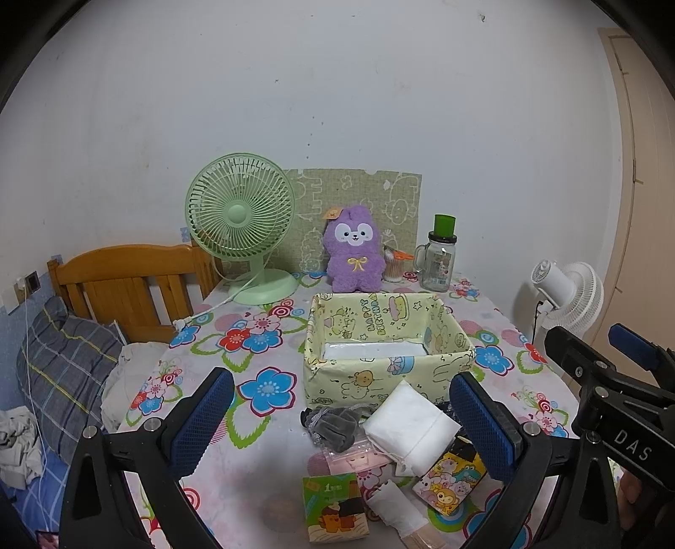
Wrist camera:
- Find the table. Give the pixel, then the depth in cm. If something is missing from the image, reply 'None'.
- (236,472), 22.0cm
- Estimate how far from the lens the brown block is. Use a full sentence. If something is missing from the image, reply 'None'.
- None
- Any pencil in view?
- no
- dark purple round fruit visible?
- no
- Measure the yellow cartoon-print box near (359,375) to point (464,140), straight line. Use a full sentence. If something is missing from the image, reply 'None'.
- In the real scene, the yellow cartoon-print box near (359,375) and point (464,140) are separated by 69.1cm, point to point.
